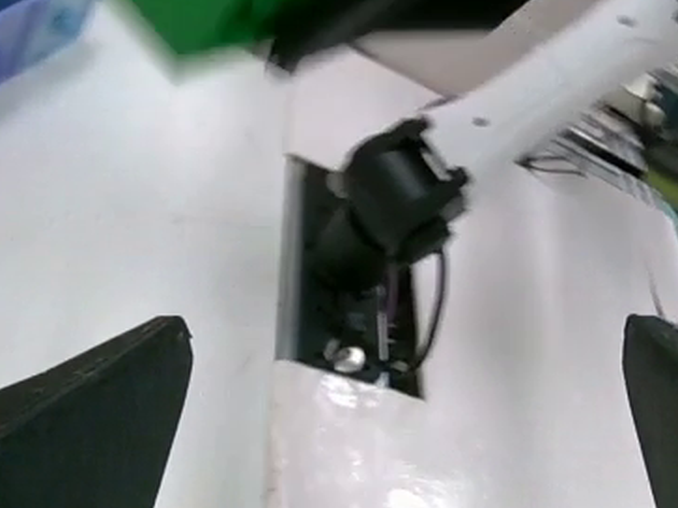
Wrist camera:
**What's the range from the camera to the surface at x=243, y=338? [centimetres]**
51.9cm.

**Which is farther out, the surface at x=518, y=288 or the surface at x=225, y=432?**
The surface at x=518, y=288.

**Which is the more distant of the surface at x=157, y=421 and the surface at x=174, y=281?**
The surface at x=174, y=281.

